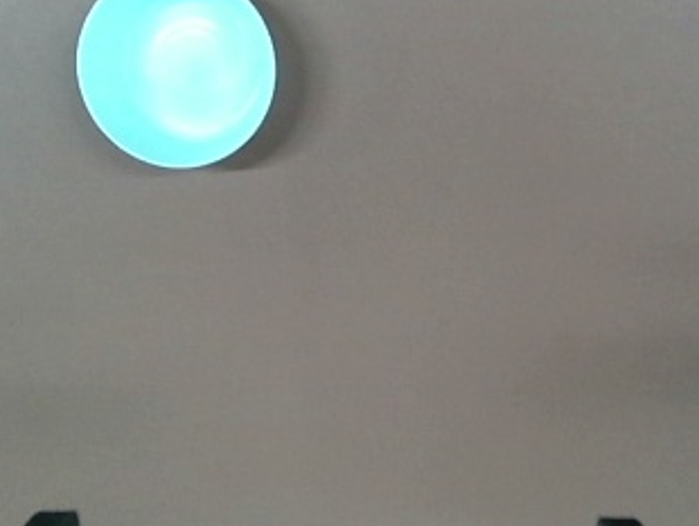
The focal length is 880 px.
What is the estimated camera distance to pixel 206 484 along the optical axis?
63.0 cm

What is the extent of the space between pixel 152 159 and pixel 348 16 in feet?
0.50

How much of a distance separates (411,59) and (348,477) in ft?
0.95

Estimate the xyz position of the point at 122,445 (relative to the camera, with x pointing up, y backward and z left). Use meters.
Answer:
(-0.127, -0.629, 0.158)

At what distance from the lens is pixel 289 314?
59.5 cm

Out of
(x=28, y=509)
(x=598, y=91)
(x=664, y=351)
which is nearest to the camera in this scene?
(x=598, y=91)

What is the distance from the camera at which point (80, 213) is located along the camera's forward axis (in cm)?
59.1

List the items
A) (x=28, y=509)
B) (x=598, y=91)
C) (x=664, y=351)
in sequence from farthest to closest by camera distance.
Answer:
(x=28, y=509), (x=664, y=351), (x=598, y=91)

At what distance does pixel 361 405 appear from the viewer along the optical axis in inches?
23.86

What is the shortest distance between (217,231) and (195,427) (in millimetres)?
141

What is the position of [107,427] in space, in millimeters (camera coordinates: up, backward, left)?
(-114, -626, 168)

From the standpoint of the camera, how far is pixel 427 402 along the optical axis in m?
0.60

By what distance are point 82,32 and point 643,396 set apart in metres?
0.43

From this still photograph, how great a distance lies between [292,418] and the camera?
0.61 metres

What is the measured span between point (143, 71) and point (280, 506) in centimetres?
31.3

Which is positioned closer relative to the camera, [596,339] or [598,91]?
[598,91]

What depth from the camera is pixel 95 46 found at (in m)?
0.53

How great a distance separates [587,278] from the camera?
1.875 ft

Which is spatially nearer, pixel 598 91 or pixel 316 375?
pixel 598 91

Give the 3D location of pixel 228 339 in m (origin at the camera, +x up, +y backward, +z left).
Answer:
(-0.052, -0.603, 0.081)

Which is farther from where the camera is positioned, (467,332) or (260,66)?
(467,332)

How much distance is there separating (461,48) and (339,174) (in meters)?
0.11

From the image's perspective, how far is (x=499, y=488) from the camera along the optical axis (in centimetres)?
61.2
